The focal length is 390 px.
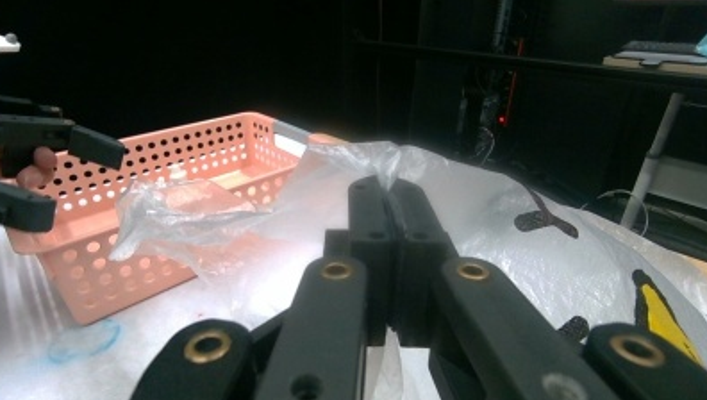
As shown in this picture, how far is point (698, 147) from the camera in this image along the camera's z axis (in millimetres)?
1284

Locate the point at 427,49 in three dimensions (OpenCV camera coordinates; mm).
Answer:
(234, -478, 1224)

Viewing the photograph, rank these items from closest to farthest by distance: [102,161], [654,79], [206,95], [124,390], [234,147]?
[124,390] < [102,161] < [234,147] < [654,79] < [206,95]

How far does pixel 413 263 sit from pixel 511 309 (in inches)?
0.88

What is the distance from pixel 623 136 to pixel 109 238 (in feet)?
5.686

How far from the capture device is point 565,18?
1.687 meters

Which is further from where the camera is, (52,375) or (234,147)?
(234,147)

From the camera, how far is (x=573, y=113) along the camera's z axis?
65.11 inches

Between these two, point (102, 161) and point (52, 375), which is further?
point (102, 161)

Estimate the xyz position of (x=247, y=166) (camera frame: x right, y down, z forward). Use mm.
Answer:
(-158, -49, 577)

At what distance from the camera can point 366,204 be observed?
0.097 meters

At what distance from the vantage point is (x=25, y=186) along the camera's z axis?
0.922 ft

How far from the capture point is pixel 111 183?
0.468 meters

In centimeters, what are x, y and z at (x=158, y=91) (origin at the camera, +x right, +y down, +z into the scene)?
(-50.8, -28.1, 99.9)

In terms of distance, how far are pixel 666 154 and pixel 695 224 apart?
414 mm

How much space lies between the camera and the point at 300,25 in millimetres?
1276

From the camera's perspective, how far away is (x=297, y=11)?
1.253m

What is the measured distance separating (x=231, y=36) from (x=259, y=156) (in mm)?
716

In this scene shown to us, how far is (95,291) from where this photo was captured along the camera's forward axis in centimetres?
30.0

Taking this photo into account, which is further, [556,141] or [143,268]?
[556,141]

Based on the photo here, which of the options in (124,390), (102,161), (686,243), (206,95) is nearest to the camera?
(124,390)

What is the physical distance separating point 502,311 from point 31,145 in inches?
13.68

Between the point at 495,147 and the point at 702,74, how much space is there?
3.751ft
